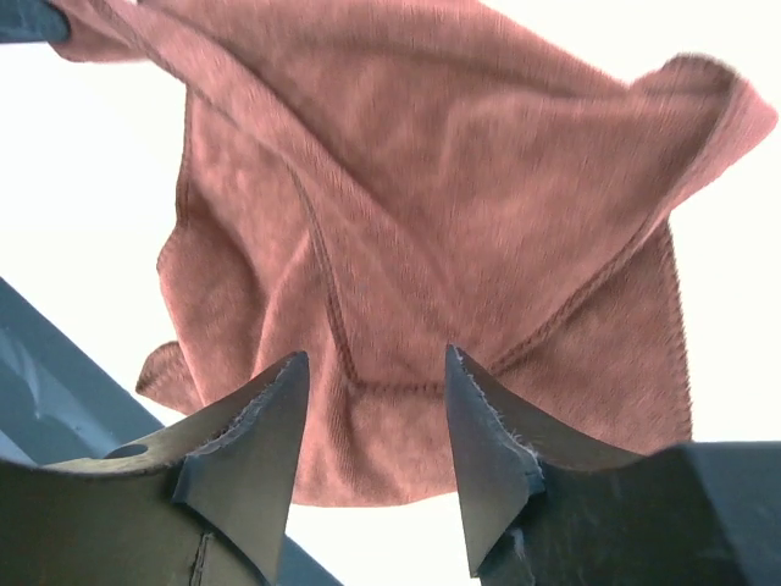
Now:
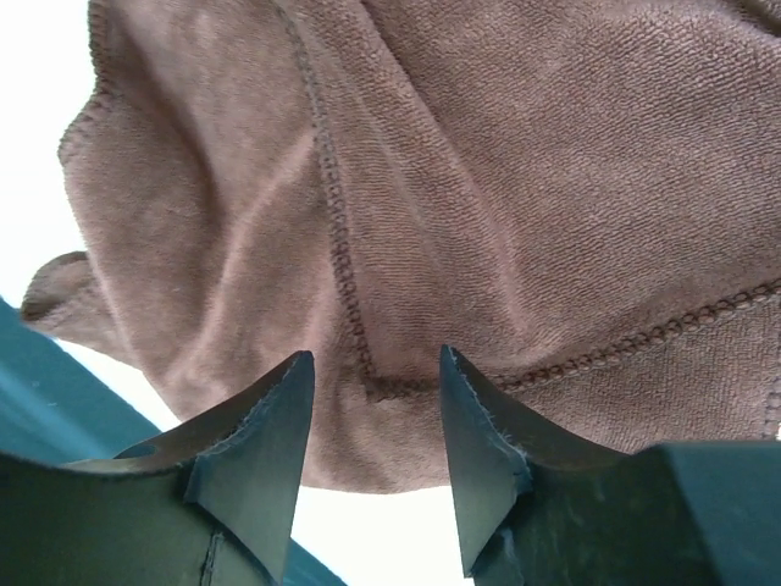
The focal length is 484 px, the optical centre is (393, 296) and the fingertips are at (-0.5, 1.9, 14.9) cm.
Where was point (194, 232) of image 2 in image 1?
[242, 310]
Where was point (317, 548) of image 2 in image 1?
out of view
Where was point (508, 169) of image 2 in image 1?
[438, 223]
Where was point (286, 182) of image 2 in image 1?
[296, 263]
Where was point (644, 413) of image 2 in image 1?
[579, 386]
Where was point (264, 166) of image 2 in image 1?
[285, 258]
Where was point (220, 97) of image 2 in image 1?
[254, 219]
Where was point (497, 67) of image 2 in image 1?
[413, 160]
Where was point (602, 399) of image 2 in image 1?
[543, 380]
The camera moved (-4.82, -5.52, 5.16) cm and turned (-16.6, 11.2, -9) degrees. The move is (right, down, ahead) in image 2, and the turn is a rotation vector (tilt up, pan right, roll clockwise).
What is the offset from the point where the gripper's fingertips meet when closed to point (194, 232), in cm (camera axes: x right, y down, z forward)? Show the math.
Same point in image 1: (242, 310)
Lens distortion: small
With the camera's turn undone = (242, 310) rotated by (16.6, -11.2, 9) degrees = (132, 126)
Shift in y = 126 - 232 = -106 px
Pixels from centre = 126 - 296 = -170 px
Depth = (focal length × move down - pixels from centre × move ahead) / shift = (484 × (-5.52) - (-170) × 5.16) / (-106) = (-2671.68 - (-877.2)) / (-106) = -1794.48 / (-106) = 16.9 cm
Right of the camera = (x - centre x) × depth / focal length = (194 - 393) × 16.9 / 484 = -6.9 cm
Down from the camera = (y - centre y) × depth / focal length = (232 - 296) × 16.9 / 484 = -2.2 cm
From the fingertips = (right, down, depth) - fingertips = (-6.9, -2.2, 16.9) - (-0.5, 1.9, 14.9) = (-6.4, -4.1, 2.0) cm
Would the fingertips close on that exact spot? no
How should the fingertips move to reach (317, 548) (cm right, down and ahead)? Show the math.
Same point in image 1: out of view, so can't triangulate
Depth ≈ 26.8 cm
Right of the camera = (x - centre x) × depth / focal length = (317 - 393) × 26.8 / 484 = -4.2 cm
Down from the camera = (y - centre y) × depth / focal length = (548 - 296) × 26.8 / 484 = 14.0 cm
From the fingertips = (right, down, depth) - fingertips = (-4.2, 14.0, 26.8) - (-0.5, 1.9, 14.9) = (-3.7, 12.1, 11.9) cm
Would the fingertips close on that exact spot? no
